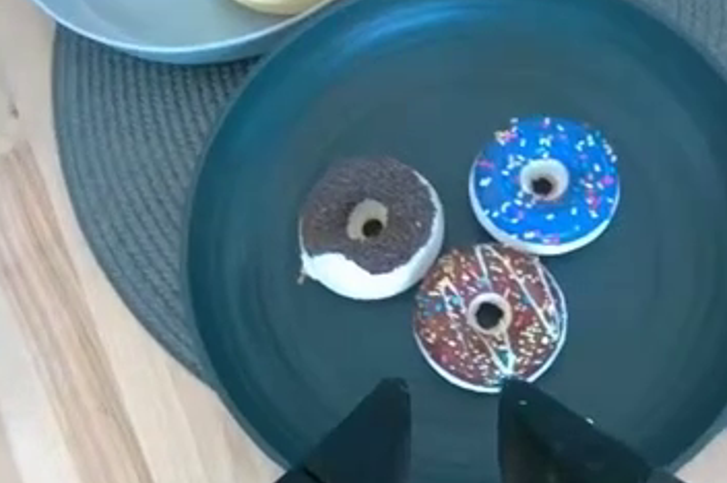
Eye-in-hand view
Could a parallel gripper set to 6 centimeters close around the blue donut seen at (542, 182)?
yes

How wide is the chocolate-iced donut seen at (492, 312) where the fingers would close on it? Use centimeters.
4.9 centimeters

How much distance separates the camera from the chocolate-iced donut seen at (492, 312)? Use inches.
8.5 inches

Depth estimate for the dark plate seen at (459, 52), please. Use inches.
9.8 inches

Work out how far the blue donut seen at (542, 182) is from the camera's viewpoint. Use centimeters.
22.8 centimeters

